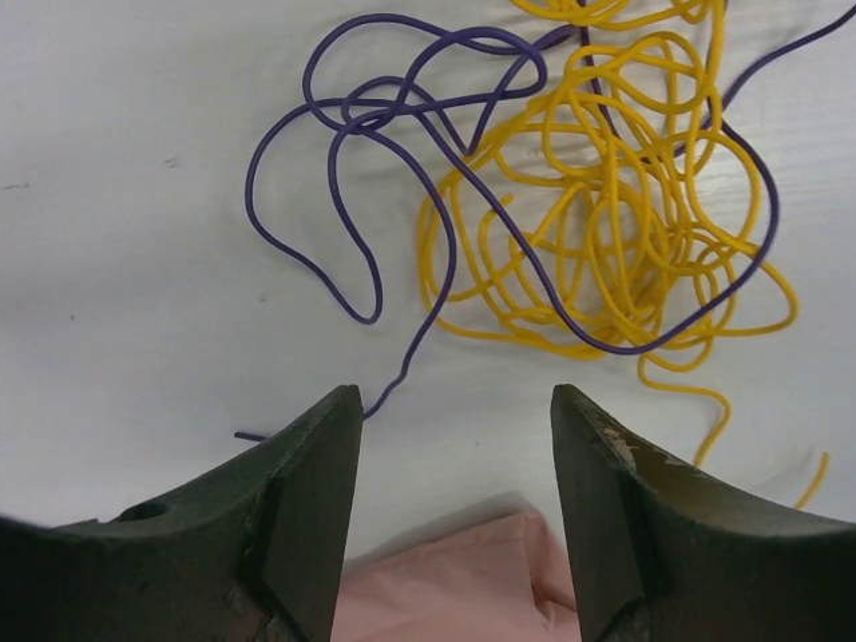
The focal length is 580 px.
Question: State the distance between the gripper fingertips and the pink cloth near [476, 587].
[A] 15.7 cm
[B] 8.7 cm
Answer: B

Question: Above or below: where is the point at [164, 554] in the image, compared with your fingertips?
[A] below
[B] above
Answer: A

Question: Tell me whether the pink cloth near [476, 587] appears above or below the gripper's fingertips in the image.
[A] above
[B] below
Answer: B

